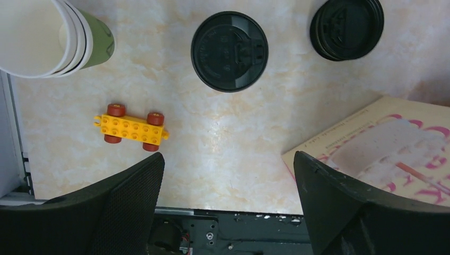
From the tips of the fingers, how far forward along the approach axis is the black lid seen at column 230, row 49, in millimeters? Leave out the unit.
148

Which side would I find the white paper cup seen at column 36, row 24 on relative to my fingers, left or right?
left

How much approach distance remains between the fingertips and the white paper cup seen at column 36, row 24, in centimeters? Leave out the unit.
13.0

